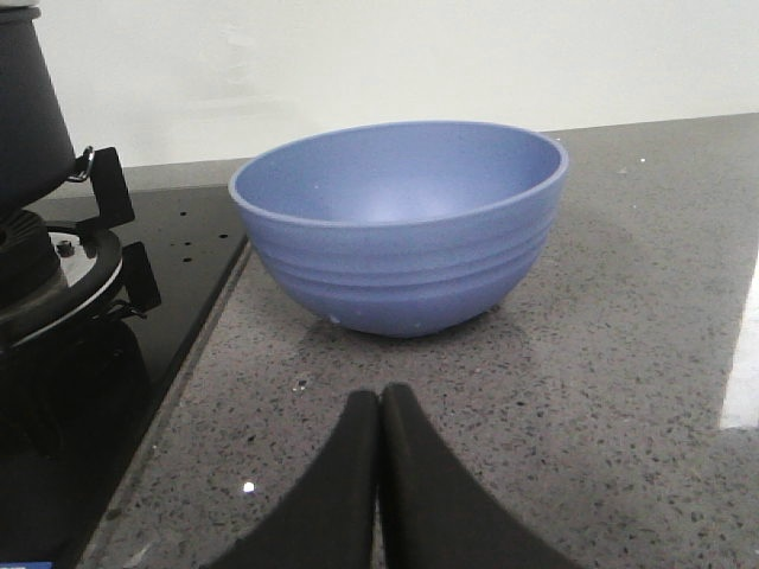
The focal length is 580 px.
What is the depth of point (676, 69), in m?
0.56
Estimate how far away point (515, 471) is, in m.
0.19
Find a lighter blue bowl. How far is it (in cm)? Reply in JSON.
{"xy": [396, 225], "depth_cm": 19.5}
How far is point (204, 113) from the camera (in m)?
0.56
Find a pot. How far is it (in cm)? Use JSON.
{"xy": [24, 107], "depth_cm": 27.2}
